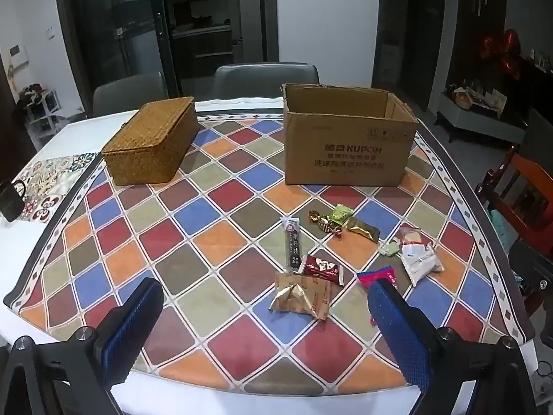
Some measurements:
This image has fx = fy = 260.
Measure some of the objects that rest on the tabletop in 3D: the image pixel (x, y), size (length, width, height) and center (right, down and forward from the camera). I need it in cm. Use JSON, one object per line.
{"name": "brown snack packet", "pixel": [295, 293], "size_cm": [7.0, 5.0, 3.6], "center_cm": [3.3, 11.2, 30.3]}
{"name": "white snack packet", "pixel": [417, 268], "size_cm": [5.8, 4.3, 3.0], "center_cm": [21.8, 8.5, 33.1]}
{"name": "grey snack stick packet", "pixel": [291, 226], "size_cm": [10.2, 2.4, 2.0], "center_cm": [2.4, 4.9, 37.7]}

